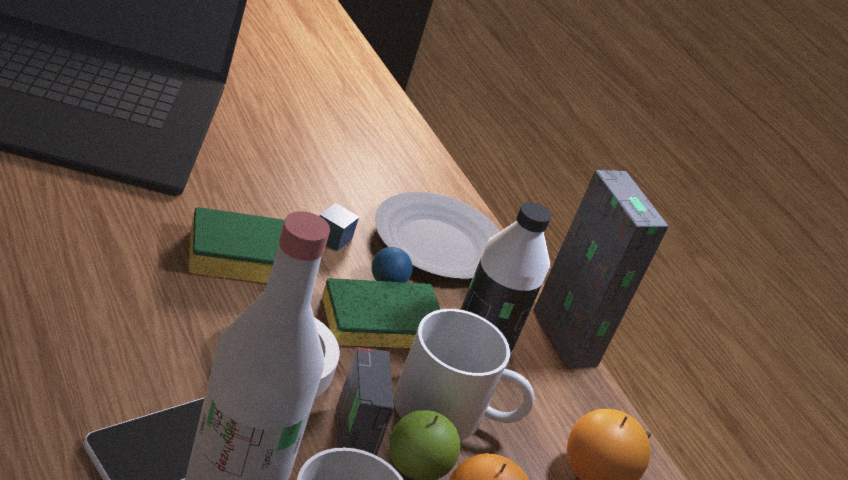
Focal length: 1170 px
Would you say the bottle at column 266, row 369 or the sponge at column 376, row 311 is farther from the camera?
the sponge
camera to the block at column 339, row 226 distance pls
approximately 122.2 centimetres
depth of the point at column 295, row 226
approximately 74.5 centimetres
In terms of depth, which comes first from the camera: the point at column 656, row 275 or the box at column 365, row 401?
the box at column 365, row 401
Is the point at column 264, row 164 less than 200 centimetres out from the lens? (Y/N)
Y
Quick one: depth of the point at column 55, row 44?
approximately 138.1 centimetres
